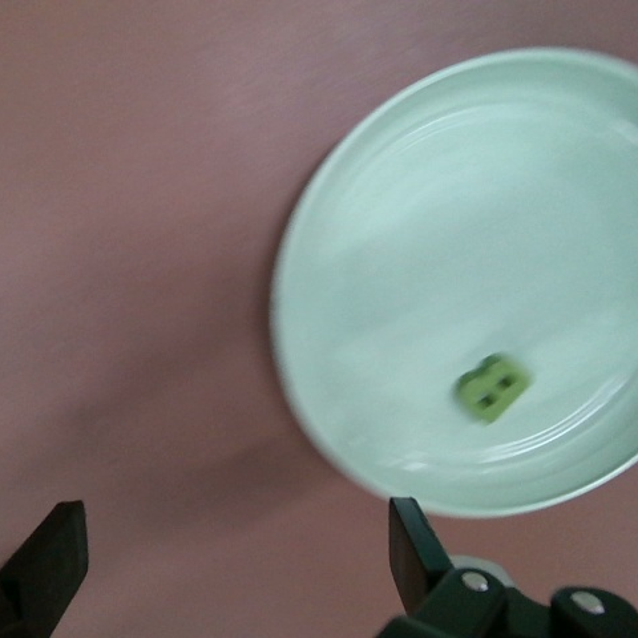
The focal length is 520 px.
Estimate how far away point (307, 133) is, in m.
0.22
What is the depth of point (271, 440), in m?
0.25
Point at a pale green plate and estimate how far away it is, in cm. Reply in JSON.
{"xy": [375, 266], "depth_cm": 23.0}
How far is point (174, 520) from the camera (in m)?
0.26
